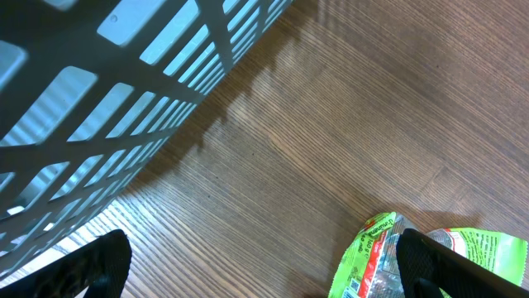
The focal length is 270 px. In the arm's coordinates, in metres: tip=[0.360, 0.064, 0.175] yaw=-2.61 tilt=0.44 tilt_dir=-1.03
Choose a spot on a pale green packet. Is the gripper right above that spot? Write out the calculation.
Pale green packet: at (366, 276)
Where the gripper would land: (264, 178)
Offset right in the image ≈ 0.097 m
Offset up in the image ≈ -0.091 m
Image right, in the arm's axes = (cos(yaw), sin(yaw)) = (cos(-2.61), sin(-2.61)) = (-0.862, -0.507)
Image up, in the arm's axes = (-sin(yaw), cos(yaw)) = (0.507, -0.862)
Move = offset right · image right + offset up · image up = 0.097 · (-0.862, -0.507) + (-0.091) · (0.507, -0.862) = (-0.130, 0.029) m
New position = tip + move = (0.360, 0.064) + (-0.130, 0.029) = (0.230, 0.093) m
Length of the move = √((-0.130)² + 0.029²) = 0.133 m
Lined up (within 0.02 m)? 0.133 ≥ 0.02, so no
